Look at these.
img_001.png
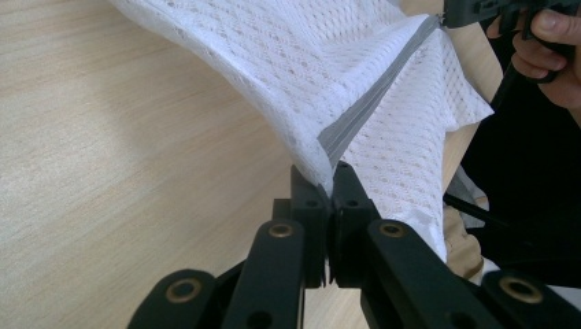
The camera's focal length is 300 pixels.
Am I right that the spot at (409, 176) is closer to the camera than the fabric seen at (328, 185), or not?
no
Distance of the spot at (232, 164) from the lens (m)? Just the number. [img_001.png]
0.15
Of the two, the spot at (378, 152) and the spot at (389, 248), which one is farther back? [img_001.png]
spot at (378, 152)
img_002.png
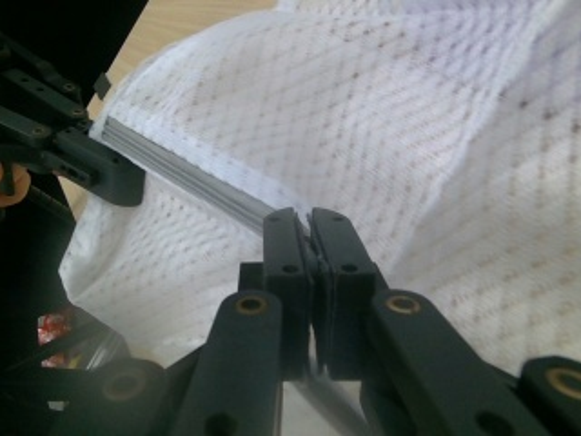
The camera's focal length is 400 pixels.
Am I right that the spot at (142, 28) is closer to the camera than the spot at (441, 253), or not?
no
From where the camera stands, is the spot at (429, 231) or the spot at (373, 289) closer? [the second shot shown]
spot at (373, 289)
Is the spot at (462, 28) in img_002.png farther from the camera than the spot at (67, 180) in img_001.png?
yes
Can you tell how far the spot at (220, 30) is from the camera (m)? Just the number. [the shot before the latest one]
0.15
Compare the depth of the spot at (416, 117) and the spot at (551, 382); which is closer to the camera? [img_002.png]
spot at (551, 382)
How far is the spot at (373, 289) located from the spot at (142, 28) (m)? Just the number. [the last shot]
0.43
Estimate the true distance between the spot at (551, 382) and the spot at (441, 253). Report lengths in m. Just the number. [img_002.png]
0.08
